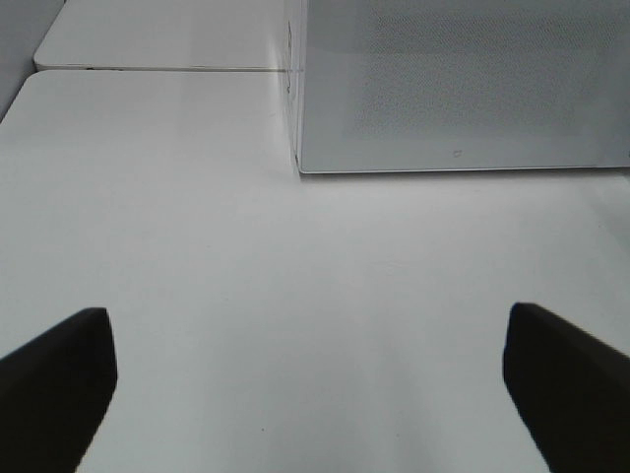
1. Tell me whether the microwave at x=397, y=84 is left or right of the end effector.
Right.
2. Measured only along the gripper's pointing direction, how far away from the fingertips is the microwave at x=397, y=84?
About 36.7 centimeters.
